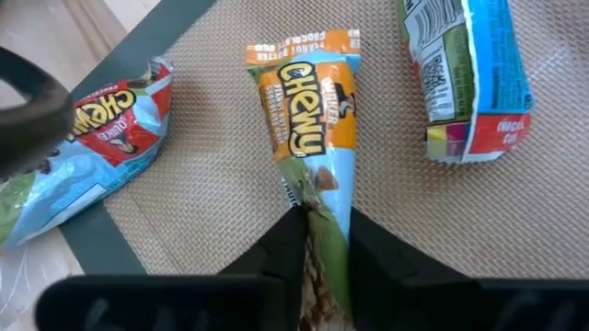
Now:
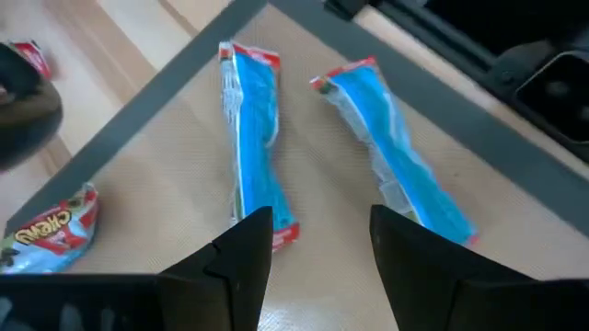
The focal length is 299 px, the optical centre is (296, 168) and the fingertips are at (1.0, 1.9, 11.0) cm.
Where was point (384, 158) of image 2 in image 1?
out of view
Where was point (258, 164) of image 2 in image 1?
out of view
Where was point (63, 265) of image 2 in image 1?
[121, 182]
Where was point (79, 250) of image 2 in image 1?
[145, 159]
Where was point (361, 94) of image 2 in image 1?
out of view
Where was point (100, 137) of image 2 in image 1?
out of view
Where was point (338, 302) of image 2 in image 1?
out of view
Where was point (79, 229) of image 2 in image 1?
[149, 117]
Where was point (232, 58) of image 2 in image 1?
out of view
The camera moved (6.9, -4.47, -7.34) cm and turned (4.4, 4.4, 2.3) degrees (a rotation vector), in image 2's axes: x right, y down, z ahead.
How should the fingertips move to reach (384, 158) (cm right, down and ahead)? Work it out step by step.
In image 1: out of view, so can't triangulate
Depth ≈ 15.0 cm
Right of the camera = (x − centre x) × depth / focal length = (384 − 296) × 15.0 / 299 = 4.4 cm
Down from the camera = (y − centre y) × depth / focal length = (158 − 168) × 15.0 / 299 = -0.5 cm
Offset = (right, down, depth) − fingertips = (4.4, -0.5, 15.0) − (1.0, 1.9, 11.0) = (3.4, -2.4, 4.0) cm
Between the fingers? no
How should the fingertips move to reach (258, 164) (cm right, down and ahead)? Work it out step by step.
In image 1: out of view, so can't triangulate
Depth ≈ 16.3 cm
Right of the camera = (x − centre x) × depth / focal length = (258 − 296) × 16.3 / 299 = -2.1 cm
Down from the camera = (y − centre y) × depth / focal length = (164 − 168) × 16.3 / 299 = -0.2 cm
Offset = (right, down, depth) − fingertips = (-2.1, -0.2, 16.3) − (1.0, 1.9, 11.0) = (-3.1, -2.1, 5.3) cm
Between the fingers? no
